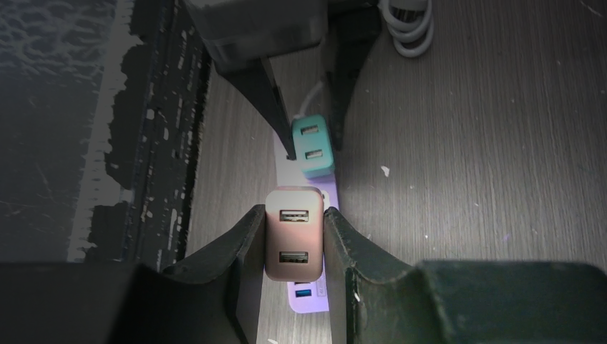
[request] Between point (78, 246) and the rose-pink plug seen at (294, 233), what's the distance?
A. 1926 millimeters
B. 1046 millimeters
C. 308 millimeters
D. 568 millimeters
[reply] C.
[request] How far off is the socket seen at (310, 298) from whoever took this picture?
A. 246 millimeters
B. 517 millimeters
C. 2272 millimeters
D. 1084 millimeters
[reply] A.
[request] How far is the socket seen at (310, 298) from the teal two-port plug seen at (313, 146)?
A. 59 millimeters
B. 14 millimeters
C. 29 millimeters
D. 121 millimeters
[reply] D.
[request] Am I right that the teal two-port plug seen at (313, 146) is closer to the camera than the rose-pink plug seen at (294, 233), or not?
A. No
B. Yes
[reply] A.
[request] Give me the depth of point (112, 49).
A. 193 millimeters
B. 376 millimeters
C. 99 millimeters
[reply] B.
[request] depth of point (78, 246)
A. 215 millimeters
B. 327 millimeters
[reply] B.
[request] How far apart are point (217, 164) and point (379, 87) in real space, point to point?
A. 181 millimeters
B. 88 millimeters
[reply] A.
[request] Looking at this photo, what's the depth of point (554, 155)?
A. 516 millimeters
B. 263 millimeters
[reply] B.
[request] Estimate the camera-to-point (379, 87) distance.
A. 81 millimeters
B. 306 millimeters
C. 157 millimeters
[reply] B.
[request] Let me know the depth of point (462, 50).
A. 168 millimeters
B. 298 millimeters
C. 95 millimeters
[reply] B.
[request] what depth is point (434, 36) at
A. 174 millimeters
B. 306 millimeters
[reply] B.
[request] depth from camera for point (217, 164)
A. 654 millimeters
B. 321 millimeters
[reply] B.
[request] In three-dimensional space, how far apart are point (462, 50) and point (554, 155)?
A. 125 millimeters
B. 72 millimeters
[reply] A.
